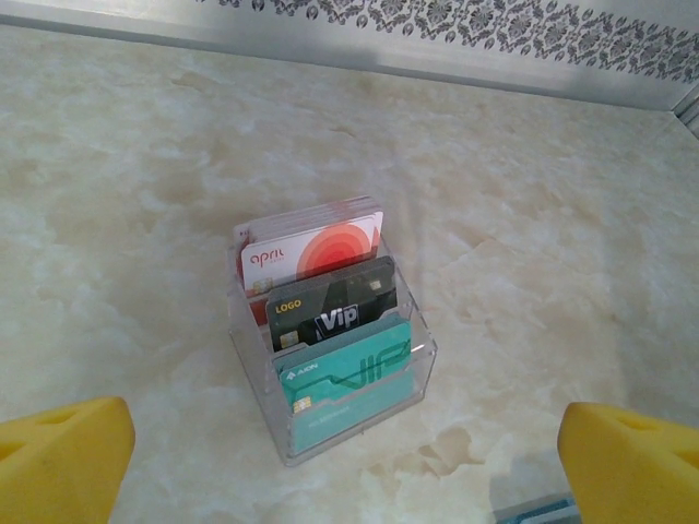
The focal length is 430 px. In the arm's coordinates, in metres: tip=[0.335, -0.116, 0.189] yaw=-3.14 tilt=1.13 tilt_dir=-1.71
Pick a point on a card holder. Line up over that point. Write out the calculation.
Card holder: at (379, 392)
Where the gripper would land: (250, 521)
Gap right in the picture ≈ 0.066 m
Gap up in the picture ≈ 0.068 m
Picture right, in the arm's axes = (cos(yaw), sin(yaw)) = (cos(-3.14), sin(-3.14)) = (-1.000, -0.002)
Picture up, in the arm's axes = (-sin(yaw), cos(yaw)) = (0.002, -1.000)
Move = gap right × picture right + gap up × picture up = 0.066 × (-1.000, -0.002) + 0.068 × (0.002, -1.000) = (-0.066, -0.068) m
Target = tip + move = (0.335, -0.116) + (-0.066, -0.068) = (0.269, -0.184) m
Length of the move = √((-0.066)² + (-0.068)²) = 0.095 m
Lined up before the move (within 0.02 m)? 0.095 ≥ 0.02, so no
